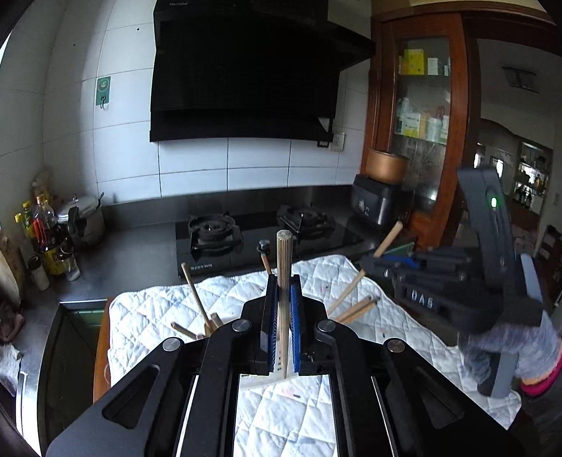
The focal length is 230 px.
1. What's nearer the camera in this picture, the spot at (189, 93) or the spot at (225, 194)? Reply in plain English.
The spot at (189, 93), it seems.
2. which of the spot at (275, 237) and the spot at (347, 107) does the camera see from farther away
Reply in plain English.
Looks like the spot at (347, 107).
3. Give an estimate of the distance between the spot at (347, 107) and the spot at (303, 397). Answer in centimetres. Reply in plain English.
136.4 centimetres or so.
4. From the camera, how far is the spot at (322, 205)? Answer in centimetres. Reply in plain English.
The spot at (322, 205) sits about 131.7 centimetres away.
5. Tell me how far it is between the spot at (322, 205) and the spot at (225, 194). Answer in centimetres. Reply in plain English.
I get 57.3 centimetres.
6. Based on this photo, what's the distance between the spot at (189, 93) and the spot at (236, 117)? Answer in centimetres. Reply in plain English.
Close to 24.1 centimetres.
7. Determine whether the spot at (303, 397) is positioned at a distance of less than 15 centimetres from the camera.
no
